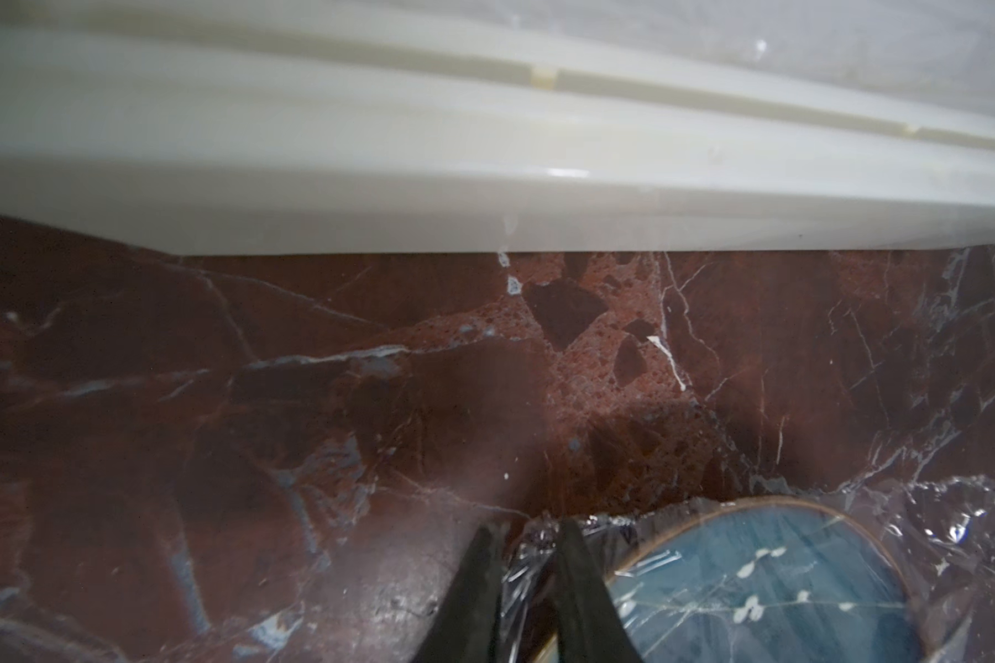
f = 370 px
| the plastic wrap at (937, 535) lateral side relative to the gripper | right |
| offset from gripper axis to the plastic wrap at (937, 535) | right: 0.230m, down: 0.103m |
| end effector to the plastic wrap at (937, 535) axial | 0.075m |
